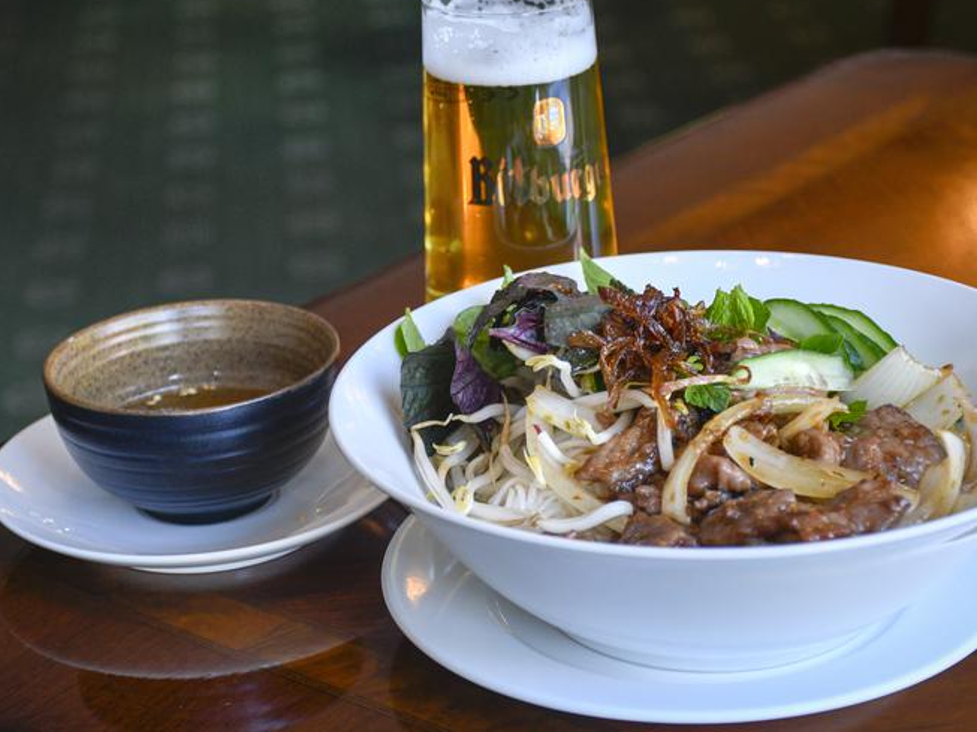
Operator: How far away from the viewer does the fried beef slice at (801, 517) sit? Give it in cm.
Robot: ~68.9 cm.
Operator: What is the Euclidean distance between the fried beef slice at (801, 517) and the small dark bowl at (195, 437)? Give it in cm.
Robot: ~21.4 cm.
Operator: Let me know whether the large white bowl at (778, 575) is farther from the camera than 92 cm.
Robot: No.
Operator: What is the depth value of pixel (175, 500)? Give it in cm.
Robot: ~80.2 cm.
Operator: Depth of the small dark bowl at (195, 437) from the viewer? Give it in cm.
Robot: ~78.7 cm.
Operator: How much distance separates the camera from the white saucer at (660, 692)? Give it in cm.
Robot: ~69.9 cm.
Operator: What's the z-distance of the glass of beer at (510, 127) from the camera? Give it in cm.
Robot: ~90.3 cm.
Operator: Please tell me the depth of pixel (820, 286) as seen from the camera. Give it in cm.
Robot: ~84.0 cm.
